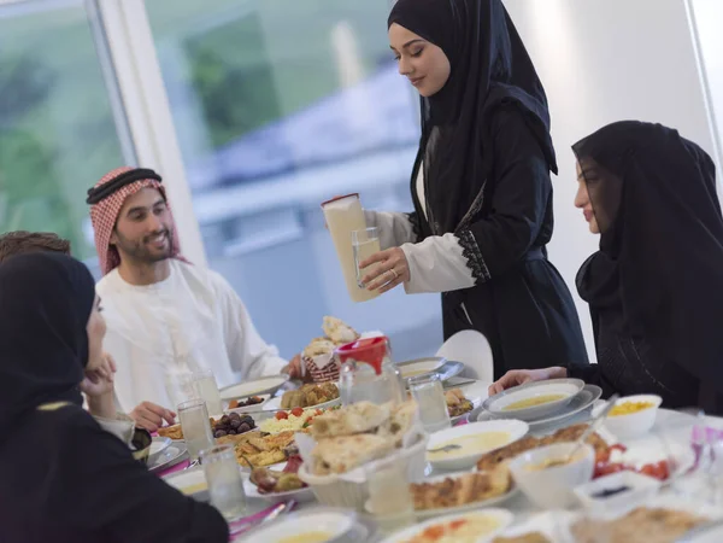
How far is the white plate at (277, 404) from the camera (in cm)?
283.8
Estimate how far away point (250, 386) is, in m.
3.37
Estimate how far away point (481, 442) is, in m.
1.95
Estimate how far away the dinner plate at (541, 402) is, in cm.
217.0
